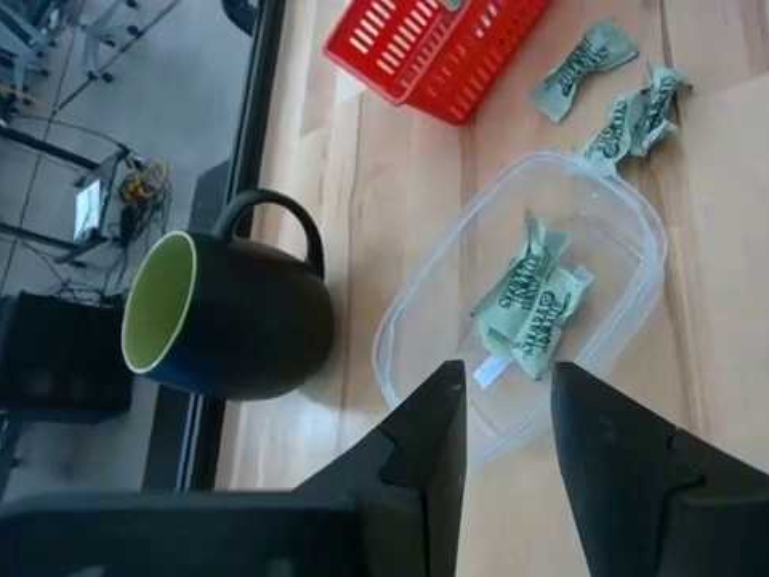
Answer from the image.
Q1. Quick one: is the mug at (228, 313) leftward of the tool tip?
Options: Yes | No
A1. Yes

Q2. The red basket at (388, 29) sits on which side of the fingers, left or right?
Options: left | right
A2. left

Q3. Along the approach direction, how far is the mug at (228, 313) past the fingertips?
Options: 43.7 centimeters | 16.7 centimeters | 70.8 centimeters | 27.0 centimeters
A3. 16.7 centimeters

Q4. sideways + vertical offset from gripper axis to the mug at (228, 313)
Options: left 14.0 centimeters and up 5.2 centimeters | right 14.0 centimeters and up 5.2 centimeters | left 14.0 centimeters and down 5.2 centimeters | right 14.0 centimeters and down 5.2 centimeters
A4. left 14.0 centimeters and down 5.2 centimeters

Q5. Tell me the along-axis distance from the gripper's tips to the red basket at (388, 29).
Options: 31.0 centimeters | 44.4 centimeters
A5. 31.0 centimeters

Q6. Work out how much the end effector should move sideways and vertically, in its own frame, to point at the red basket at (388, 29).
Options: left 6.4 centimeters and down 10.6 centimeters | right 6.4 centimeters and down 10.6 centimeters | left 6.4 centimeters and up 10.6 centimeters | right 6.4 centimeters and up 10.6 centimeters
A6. left 6.4 centimeters and up 10.6 centimeters

